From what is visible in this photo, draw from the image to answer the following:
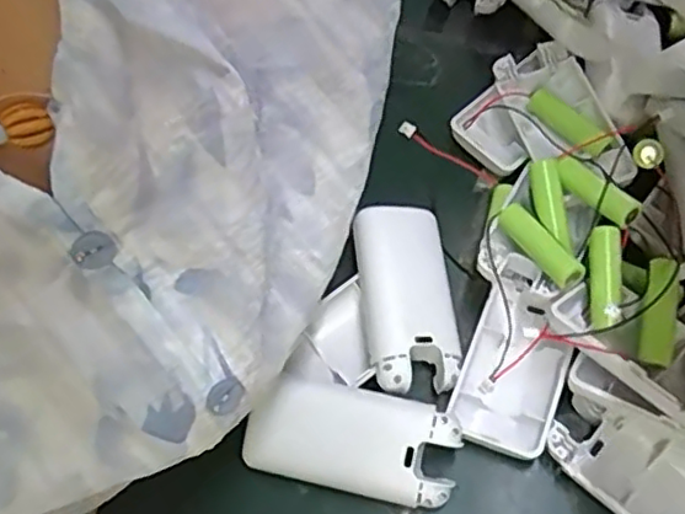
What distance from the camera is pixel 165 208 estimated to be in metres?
0.240

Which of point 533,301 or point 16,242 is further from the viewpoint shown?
point 533,301

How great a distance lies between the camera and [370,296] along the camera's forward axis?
1.170 ft

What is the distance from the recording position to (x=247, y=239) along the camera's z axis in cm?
24.7

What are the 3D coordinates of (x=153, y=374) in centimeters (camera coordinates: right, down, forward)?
(-6.3, 3.9, 24.7)

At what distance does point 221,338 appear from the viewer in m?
0.255

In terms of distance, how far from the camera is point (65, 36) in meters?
0.209

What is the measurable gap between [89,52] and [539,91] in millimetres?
257

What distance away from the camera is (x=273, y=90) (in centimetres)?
26.6

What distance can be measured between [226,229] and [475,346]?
0.524 feet

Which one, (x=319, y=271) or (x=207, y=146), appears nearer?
(x=207, y=146)

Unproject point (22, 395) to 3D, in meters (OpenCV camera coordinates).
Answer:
(-0.103, 0.044, 0.242)

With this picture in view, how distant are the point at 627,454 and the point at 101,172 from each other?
0.255 meters

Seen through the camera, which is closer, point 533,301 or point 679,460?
point 679,460

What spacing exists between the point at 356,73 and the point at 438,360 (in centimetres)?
14.6

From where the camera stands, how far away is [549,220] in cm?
34.9

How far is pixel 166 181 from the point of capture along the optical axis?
23.6 cm

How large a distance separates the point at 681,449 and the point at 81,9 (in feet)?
0.964

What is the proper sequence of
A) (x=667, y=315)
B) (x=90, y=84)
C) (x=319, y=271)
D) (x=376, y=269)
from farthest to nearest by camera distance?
(x=376, y=269) > (x=667, y=315) > (x=319, y=271) > (x=90, y=84)

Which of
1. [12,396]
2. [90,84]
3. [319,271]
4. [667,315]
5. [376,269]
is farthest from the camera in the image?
[376,269]

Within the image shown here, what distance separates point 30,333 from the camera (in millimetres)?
233

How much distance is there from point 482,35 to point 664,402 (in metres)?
0.248

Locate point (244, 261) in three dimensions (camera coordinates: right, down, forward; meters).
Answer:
(-0.033, 0.001, 0.249)
